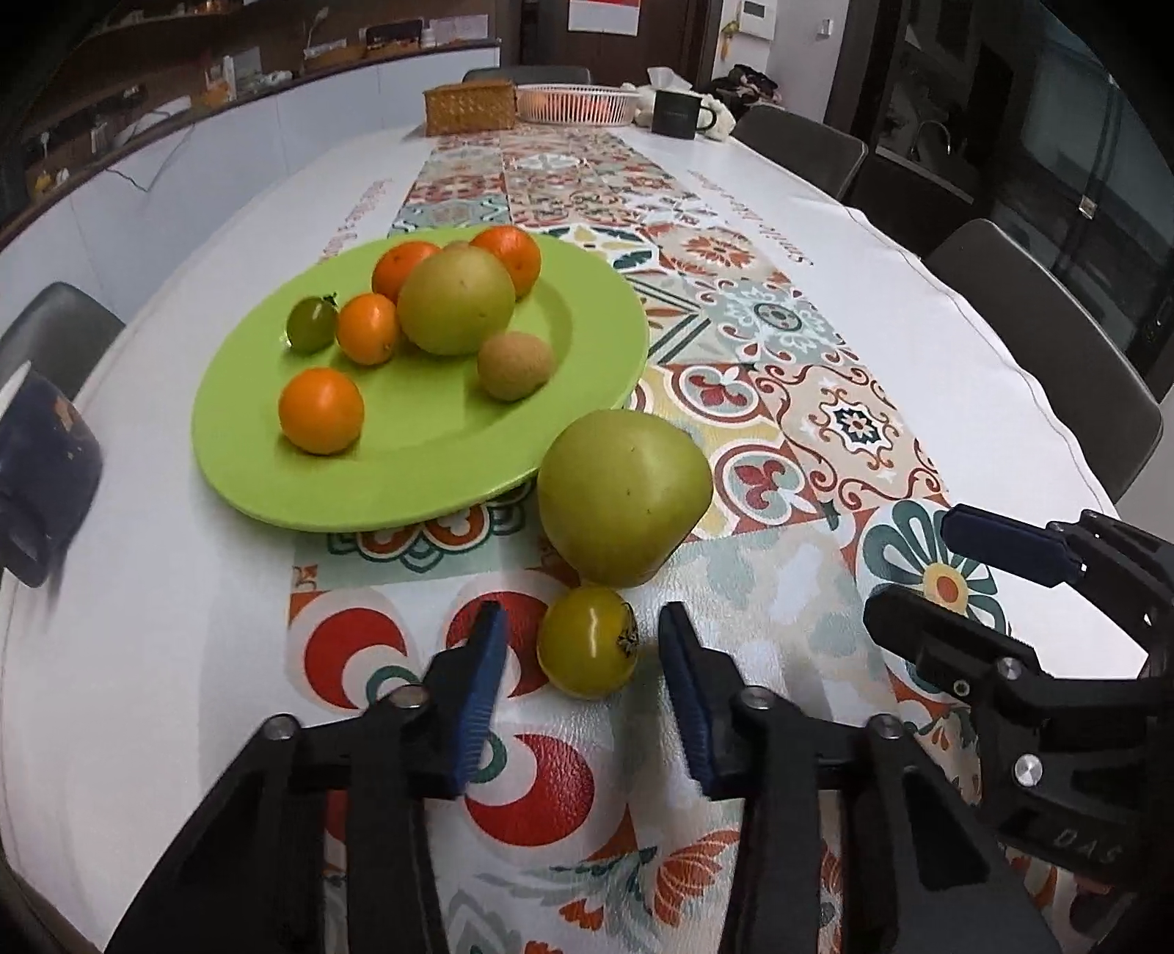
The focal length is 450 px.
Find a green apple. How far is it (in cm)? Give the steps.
Position in the image: (625, 485)
Endpoints: (563, 557), (673, 426)
Apparent span = sqrt((673 - 563)^2 + (557 - 426)^2) = 171 px
True span: about 4.4 cm
Depth = focal length * true span / apparent span = 450 * 4.4 / 171 = 11.6 cm
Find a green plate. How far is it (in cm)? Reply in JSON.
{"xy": [438, 448], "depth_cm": 15.0}
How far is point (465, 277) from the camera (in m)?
0.156
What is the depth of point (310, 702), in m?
0.108
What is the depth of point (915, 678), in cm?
12.0
